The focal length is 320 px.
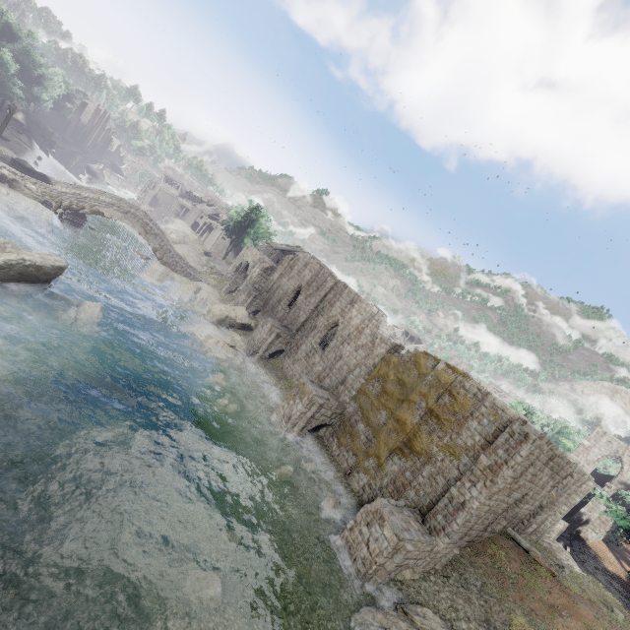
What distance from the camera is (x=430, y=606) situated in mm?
13945

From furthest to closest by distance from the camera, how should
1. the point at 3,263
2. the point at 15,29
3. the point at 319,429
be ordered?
the point at 15,29 → the point at 319,429 → the point at 3,263

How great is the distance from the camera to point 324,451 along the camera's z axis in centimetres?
2123

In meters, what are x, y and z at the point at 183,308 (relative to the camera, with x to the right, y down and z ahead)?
(-13.09, -0.64, 31.38)

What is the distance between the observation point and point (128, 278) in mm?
30469

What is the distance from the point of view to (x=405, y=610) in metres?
12.6

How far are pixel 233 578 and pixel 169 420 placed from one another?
832cm

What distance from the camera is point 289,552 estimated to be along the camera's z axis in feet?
43.9

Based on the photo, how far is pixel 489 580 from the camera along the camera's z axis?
16.2m

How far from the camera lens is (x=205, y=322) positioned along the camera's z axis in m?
29.5

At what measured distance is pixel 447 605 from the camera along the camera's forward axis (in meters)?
14.2

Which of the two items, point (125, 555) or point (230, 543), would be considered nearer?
point (125, 555)

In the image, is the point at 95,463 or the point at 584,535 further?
the point at 584,535

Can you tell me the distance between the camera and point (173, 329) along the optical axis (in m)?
26.5

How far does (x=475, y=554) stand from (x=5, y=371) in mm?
24699

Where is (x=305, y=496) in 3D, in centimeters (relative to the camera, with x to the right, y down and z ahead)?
(-50, 973, 1688)

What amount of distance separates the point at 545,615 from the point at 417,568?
6.90 meters

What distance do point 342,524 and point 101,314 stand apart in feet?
60.6

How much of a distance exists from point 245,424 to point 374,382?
8984 millimetres

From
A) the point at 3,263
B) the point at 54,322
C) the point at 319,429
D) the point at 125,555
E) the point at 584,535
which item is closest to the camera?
the point at 125,555

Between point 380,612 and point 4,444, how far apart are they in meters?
15.0

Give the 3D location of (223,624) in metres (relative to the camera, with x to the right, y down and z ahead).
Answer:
(-2.81, 9.55, 9.72)

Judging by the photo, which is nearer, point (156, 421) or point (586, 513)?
point (156, 421)
